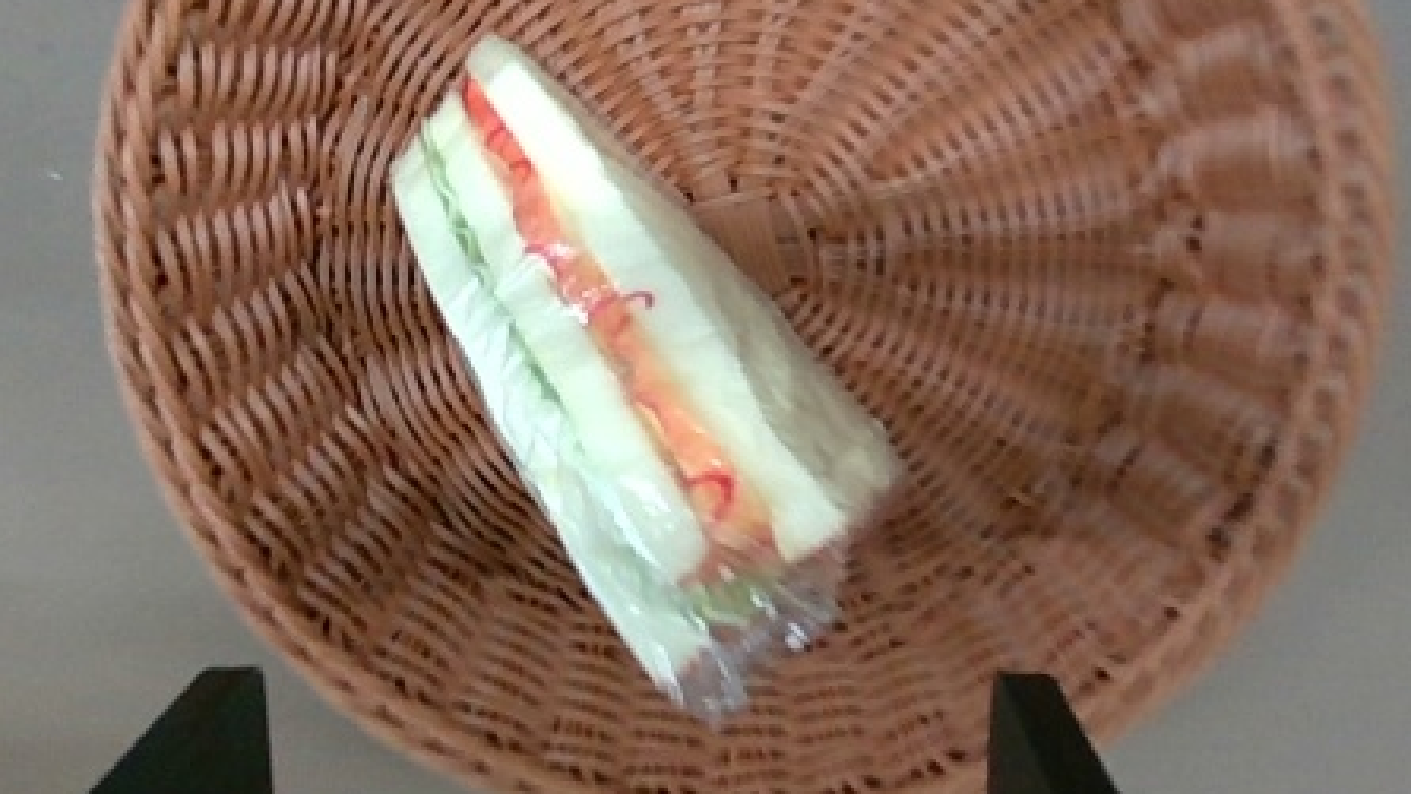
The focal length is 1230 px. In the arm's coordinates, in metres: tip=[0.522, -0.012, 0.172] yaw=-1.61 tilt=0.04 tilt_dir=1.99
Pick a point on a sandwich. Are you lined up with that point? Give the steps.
Sandwich: at (631, 371)
Spot straight below the gripper: (671, 539)
Gap right in the picture ≈ -0.009 m
Gap up in the picture ≈ 0.025 m
Picture right, in the arm's axes = (cos(yaw), sin(yaw)) = (cos(-1.61), sin(-1.61)) = (-0.039, -0.999)
Picture up, in the arm's axes = (-sin(yaw), cos(yaw)) = (0.999, -0.039)
Move = gap right · picture right + gap up · picture up = -0.009 · (-0.039, -0.999) + 0.025 · (0.999, -0.039) = (0.025, 0.008) m
Target = tip + move = (0.522, -0.012) + (0.025, 0.008) = (0.547, -0.004) m
Length of the move = √(0.025² + 0.008²) = 0.026 m
Lined up (within 0.02 m)? 0.026 ≥ 0.02, so no
